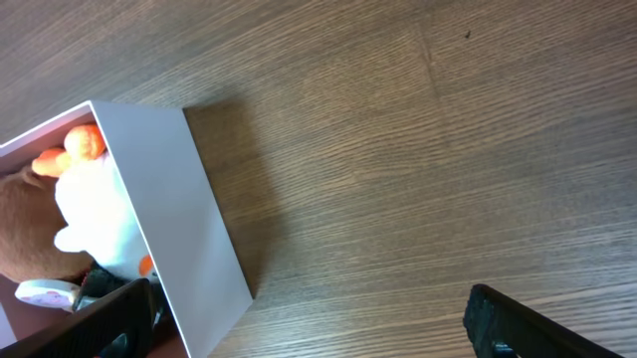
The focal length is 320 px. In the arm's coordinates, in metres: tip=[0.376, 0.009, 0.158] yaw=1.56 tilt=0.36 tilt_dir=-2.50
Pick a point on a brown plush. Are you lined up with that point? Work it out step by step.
Brown plush: at (32, 220)
Going straight down, the gripper lands at: (364, 192)
Offset right in the picture ≈ -0.260 m
Offset up in the picture ≈ -0.024 m
Picture right, in the arm's axes = (cos(yaw), sin(yaw)) = (cos(1.56), sin(1.56)) = (0.011, 1.000)
Picture up, in the arm's axes = (-sin(yaw), cos(yaw)) = (-1.000, 0.011)
Move = offset right * picture right + offset up * picture up = -0.260 * (0.011, 1.000) + (-0.024) * (-1.000, 0.011) = (0.021, -0.260) m
Target = tip + move = (0.376, 0.009) + (0.021, -0.260) = (0.397, -0.251) m
Distance to move = sqrt(0.021^2 + (-0.260)^2) = 0.261 m
Lined up (within 0.02 m)? 0.261 >= 0.02, so no
